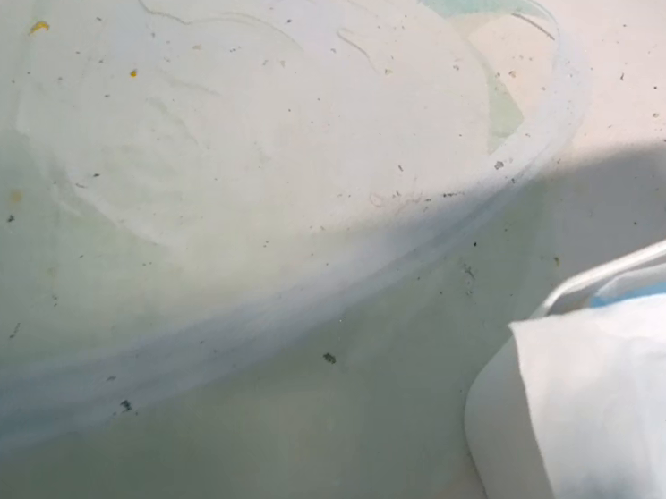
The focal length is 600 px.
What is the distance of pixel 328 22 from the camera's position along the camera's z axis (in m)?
0.216

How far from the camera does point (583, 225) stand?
18.9 centimetres

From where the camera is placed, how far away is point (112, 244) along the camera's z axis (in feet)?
0.603

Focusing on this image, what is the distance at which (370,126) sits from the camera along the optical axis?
20.1cm

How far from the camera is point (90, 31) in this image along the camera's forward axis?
0.691ft

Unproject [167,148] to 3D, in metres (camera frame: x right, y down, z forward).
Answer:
(-0.046, -0.029, 0.196)

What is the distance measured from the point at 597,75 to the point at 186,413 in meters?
0.176

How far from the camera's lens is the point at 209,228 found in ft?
0.610

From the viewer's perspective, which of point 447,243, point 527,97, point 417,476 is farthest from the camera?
point 527,97

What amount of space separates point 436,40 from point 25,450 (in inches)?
6.56

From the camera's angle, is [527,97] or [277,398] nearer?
[277,398]

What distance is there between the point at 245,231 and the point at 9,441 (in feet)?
0.236

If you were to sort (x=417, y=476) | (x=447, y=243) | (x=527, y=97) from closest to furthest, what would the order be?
(x=417, y=476), (x=447, y=243), (x=527, y=97)

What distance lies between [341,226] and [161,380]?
6.2 cm

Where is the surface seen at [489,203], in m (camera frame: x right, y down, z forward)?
(0.052, -0.014, 0.191)

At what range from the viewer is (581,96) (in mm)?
209

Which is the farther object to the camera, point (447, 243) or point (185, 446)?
point (447, 243)

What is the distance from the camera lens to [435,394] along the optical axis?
0.550ft

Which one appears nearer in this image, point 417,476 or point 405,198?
point 417,476

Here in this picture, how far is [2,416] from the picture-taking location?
167 millimetres

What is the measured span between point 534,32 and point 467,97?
0.141 feet

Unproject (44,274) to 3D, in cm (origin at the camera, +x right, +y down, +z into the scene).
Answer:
(-7.2, 0.6, 18.1)

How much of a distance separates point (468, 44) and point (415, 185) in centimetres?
6.1
